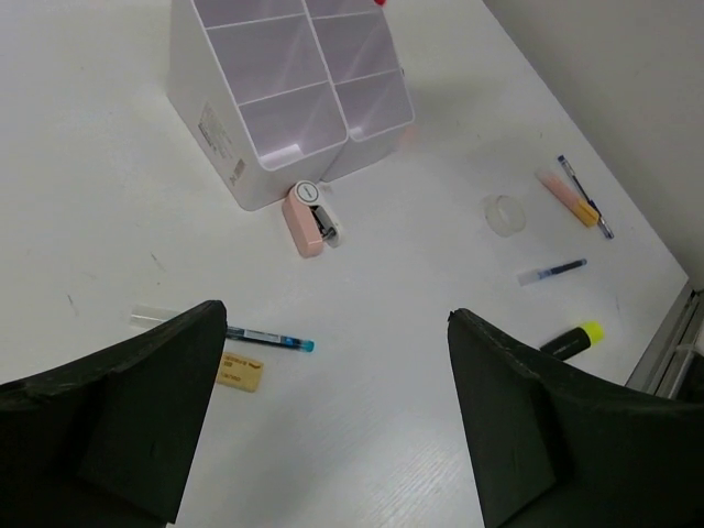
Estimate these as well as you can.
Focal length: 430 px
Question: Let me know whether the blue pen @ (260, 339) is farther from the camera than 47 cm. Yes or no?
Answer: no

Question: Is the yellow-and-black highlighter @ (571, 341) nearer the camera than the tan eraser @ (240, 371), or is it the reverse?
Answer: tan eraser

